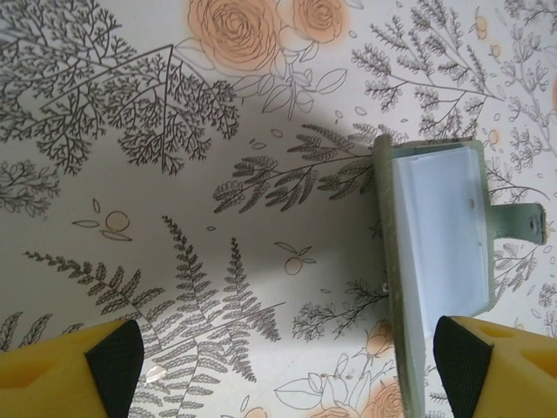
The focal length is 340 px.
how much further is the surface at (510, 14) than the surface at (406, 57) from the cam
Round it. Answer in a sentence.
The surface at (510, 14) is farther from the camera than the surface at (406, 57) by 4 cm.
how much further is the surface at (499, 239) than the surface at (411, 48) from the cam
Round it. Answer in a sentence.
The surface at (499, 239) is farther from the camera than the surface at (411, 48) by 4 cm.
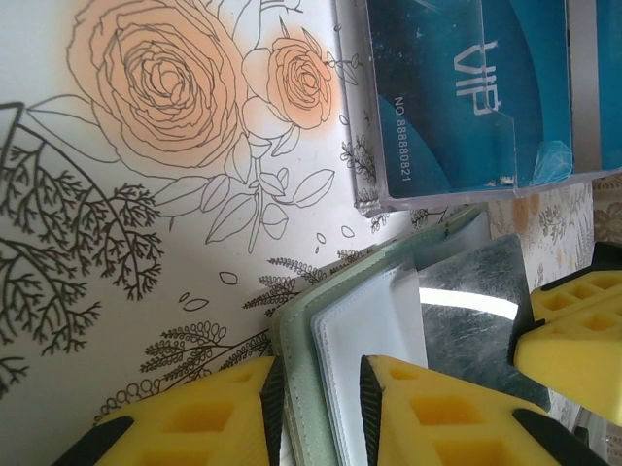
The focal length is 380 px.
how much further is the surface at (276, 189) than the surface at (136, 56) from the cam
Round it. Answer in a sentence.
The surface at (276, 189) is farther from the camera than the surface at (136, 56) by 3 cm.
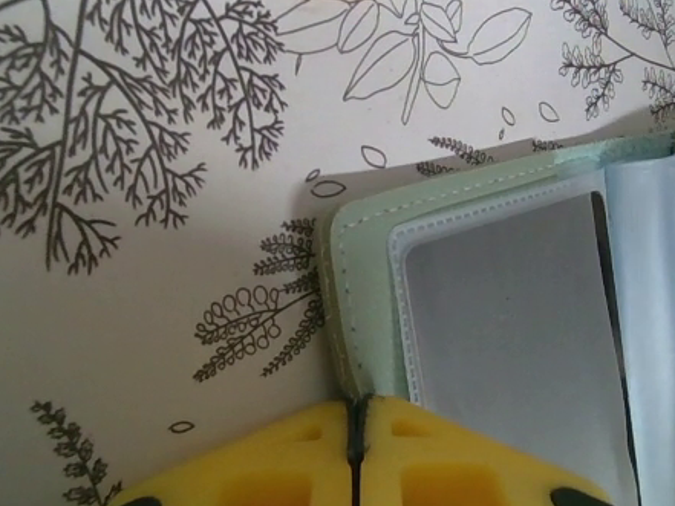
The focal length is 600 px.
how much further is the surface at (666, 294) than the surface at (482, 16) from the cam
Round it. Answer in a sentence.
The surface at (666, 294) is farther from the camera than the surface at (482, 16) by 3 cm.
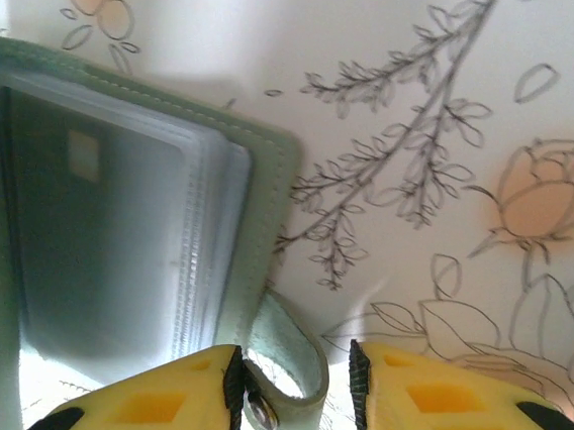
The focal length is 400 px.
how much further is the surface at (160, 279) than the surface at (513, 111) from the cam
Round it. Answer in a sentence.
The surface at (160, 279) is farther from the camera than the surface at (513, 111) by 4 cm.
